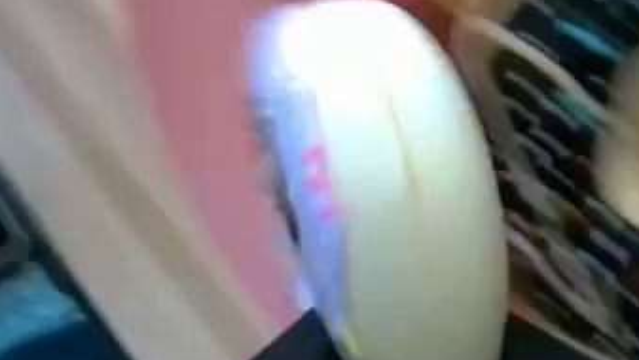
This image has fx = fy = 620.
Depth-wise, of pixel <29, 126> and the smooth white donut at <391, 306>, the nearer is the smooth white donut at <391, 306>.
Weighing pixel <370, 173> against pixel <105, 8> for camera distance, the nearer is pixel <370, 173>.
Of the pair pixel <340, 275> and pixel <93, 175>, the one farther out is pixel <93, 175>.
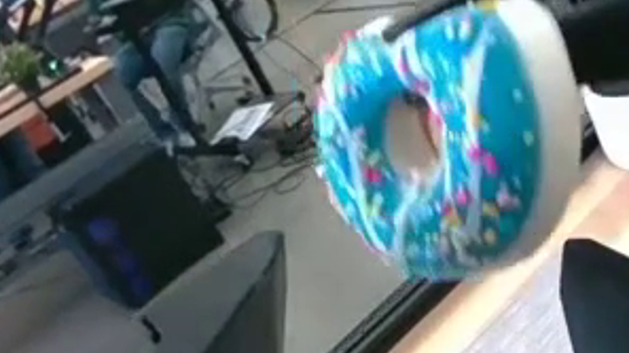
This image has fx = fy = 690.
Depth-wise, of pixel <217, 301> and pixel <450, 337>, the nearer is pixel <217, 301>.
Weighing pixel <168, 280> against pixel <500, 324> for camera distance, the nearer is pixel <500, 324>.
Of the pair pixel <447, 265> and pixel <174, 269>, the one farther out is pixel <174, 269>.
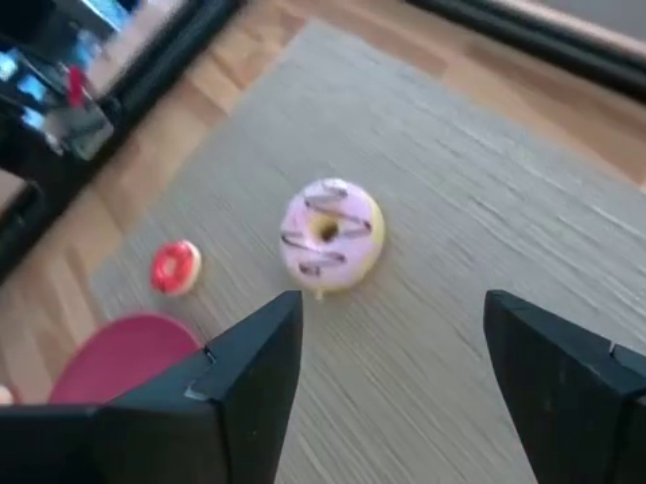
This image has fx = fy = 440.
Depth-wise, of the small red donut at <175, 266> and pixel <357, 408>, the nearer is pixel <357, 408>.
Weighing pixel <245, 39> against pixel <434, 54> for camera distance, the nearer is pixel <434, 54>.
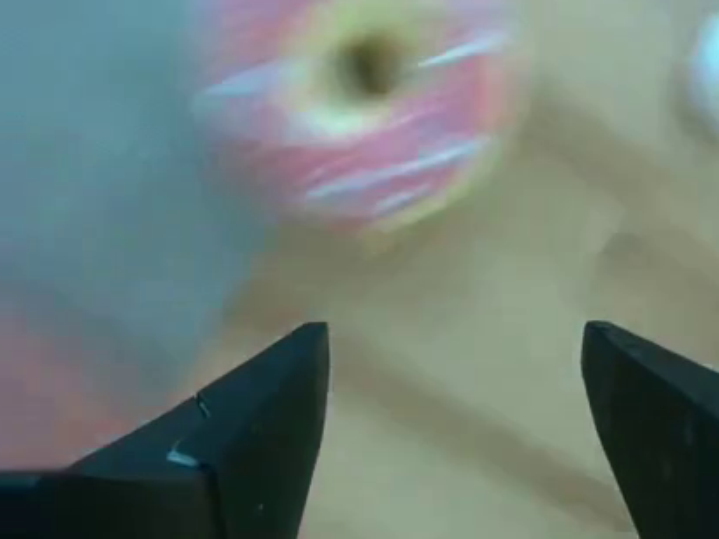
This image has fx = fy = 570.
Depth-wise, of pixel <245, 447> and pixel <368, 249>, the nearer is pixel <245, 447>.
